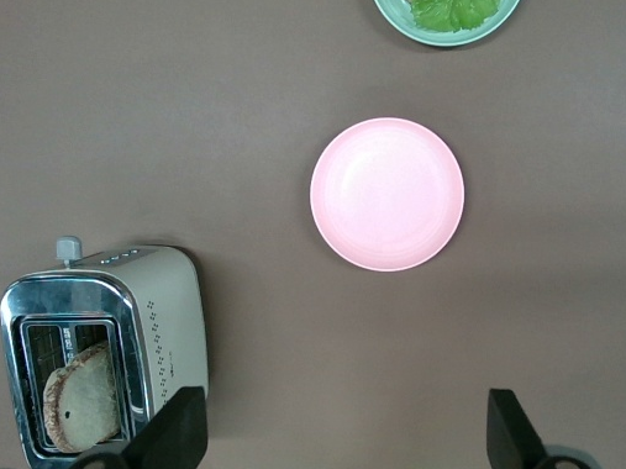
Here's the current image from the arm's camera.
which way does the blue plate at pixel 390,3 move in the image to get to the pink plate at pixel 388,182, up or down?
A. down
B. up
A. down
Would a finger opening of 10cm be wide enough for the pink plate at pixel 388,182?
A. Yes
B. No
B. No
